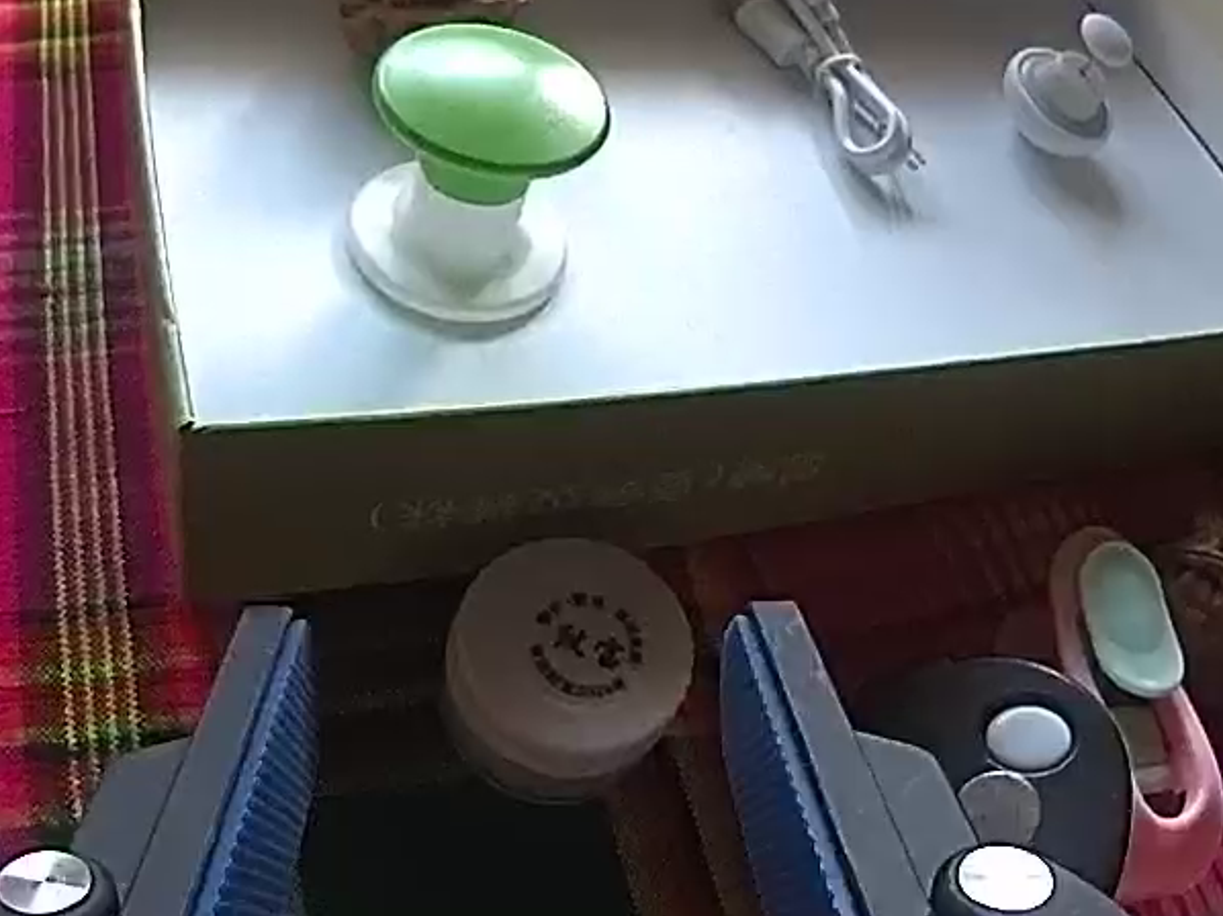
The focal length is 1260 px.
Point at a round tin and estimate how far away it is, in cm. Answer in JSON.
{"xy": [571, 665], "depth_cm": 13.2}
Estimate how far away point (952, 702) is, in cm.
14.0
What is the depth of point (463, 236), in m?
0.183
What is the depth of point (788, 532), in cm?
17.2
